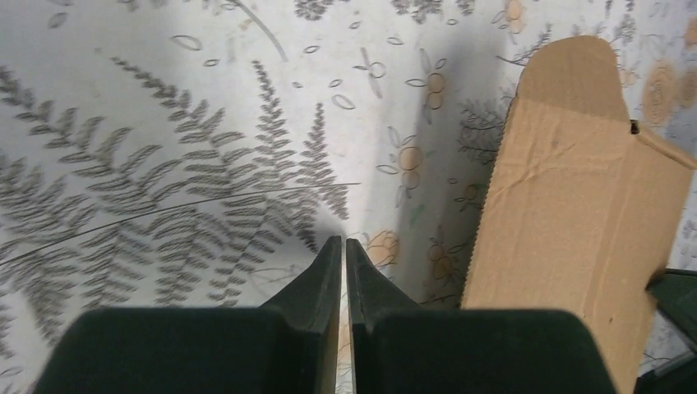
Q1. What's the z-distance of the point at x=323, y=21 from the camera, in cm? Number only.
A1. 13.5

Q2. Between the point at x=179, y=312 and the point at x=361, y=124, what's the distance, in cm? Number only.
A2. 12.5

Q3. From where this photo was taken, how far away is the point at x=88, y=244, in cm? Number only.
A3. 11.4

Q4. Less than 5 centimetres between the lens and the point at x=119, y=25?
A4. nope

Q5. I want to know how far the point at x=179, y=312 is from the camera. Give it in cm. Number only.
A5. 3.3

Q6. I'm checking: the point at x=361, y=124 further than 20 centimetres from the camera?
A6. nope

